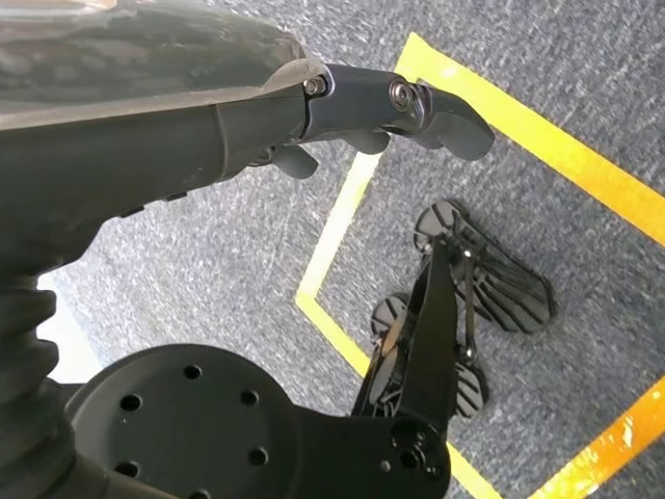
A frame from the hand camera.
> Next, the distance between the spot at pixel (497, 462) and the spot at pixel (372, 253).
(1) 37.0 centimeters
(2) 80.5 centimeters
(1)
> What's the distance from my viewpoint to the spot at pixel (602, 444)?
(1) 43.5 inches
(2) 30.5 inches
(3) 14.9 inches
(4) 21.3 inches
(4)
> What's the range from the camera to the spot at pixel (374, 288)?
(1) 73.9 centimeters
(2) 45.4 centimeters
(1)
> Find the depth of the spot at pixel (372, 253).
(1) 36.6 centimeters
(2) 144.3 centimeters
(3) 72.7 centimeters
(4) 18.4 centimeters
(3)
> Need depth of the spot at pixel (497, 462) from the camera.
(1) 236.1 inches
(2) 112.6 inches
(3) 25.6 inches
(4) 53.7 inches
(3)
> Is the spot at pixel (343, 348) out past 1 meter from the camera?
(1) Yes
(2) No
(2)
